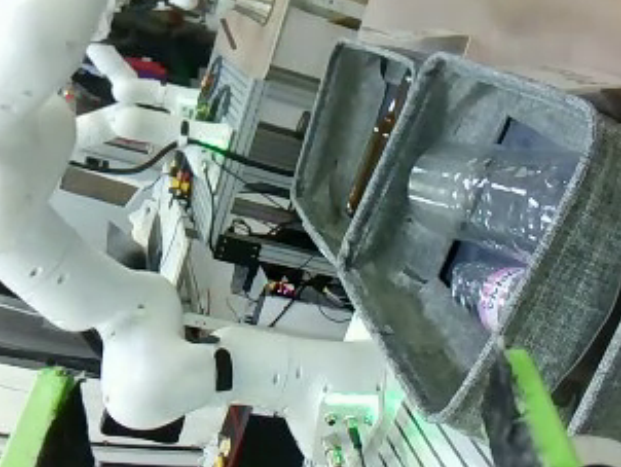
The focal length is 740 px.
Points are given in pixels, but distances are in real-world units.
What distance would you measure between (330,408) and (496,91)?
22.19 inches

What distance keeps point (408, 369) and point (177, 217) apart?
2.165 meters

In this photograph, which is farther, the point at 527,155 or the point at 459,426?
the point at 527,155

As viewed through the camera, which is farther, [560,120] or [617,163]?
[560,120]

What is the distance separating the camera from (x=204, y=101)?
270.6 cm

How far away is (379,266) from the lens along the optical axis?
0.704 m

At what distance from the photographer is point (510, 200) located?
616 mm

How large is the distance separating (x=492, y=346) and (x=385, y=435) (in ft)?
2.028

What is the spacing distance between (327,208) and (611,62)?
0.490 meters

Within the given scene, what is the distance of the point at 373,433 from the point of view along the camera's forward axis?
1036 millimetres

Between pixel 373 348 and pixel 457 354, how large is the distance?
0.526 m

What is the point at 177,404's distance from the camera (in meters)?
1.002

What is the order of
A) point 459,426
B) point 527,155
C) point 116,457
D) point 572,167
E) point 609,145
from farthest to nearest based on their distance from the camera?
point 116,457 > point 527,155 > point 572,167 > point 459,426 > point 609,145

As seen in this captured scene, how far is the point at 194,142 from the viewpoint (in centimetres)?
237.2

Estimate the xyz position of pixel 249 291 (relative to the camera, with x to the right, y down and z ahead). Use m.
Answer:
(-0.216, 0.208, 2.673)

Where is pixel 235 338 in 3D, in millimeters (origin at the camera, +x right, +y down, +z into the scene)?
(-104, 148, 1037)

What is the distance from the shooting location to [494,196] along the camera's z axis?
642mm

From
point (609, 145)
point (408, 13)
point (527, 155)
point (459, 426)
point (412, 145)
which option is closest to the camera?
point (609, 145)

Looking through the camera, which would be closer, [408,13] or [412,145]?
[412,145]

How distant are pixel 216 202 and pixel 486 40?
1.766 metres

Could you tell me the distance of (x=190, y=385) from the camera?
39.28 inches

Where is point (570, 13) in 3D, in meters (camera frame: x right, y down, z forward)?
(0.225, -0.185, 0.595)

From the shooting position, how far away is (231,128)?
2.352 meters
